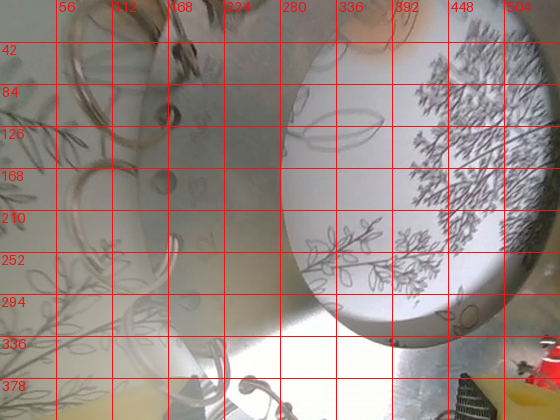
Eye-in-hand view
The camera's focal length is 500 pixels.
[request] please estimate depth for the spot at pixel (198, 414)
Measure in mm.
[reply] 93 millimeters
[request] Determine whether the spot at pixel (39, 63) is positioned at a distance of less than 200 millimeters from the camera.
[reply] yes
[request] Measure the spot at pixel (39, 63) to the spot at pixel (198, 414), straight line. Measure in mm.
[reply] 66 millimeters
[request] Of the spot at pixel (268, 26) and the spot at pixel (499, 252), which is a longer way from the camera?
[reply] the spot at pixel (499, 252)
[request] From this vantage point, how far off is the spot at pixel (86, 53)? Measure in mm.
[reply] 86 millimeters
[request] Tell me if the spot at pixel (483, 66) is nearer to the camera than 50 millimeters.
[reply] no
